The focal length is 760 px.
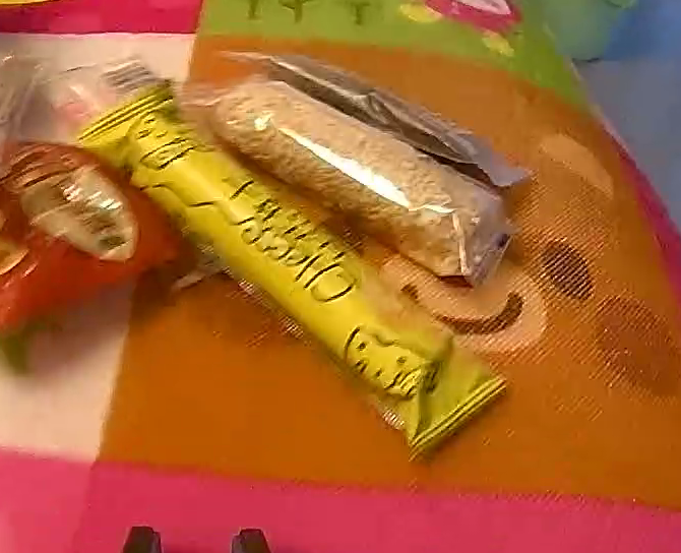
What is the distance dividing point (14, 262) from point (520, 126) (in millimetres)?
198

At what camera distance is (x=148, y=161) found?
214 millimetres

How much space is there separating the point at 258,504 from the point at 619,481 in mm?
98

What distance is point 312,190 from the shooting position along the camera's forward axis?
23.5 centimetres

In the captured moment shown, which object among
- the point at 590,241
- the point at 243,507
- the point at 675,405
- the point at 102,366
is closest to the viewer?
the point at 243,507

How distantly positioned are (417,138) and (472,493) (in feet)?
0.375

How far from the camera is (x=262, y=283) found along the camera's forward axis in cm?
20.2

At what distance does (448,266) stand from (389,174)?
0.033 m

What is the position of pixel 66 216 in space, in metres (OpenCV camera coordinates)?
(-0.077, -0.018, 0.206)

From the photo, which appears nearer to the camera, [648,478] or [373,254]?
[648,478]

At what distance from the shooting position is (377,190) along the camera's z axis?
0.226m

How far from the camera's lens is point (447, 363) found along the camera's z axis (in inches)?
7.58

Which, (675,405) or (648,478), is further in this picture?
(675,405)

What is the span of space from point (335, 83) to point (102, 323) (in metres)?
0.115

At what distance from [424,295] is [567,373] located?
0.048 m

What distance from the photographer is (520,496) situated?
0.183 metres

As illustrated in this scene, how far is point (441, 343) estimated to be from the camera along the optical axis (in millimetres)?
192

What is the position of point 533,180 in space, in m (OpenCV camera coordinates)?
(0.071, -0.036, 0.270)

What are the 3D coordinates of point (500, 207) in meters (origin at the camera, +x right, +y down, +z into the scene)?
(0.050, -0.022, 0.232)

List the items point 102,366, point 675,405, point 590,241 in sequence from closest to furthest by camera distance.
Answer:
1. point 102,366
2. point 675,405
3. point 590,241

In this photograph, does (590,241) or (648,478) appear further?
(590,241)

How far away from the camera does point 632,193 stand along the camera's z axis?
0.300 m

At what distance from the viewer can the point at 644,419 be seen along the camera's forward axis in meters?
0.209
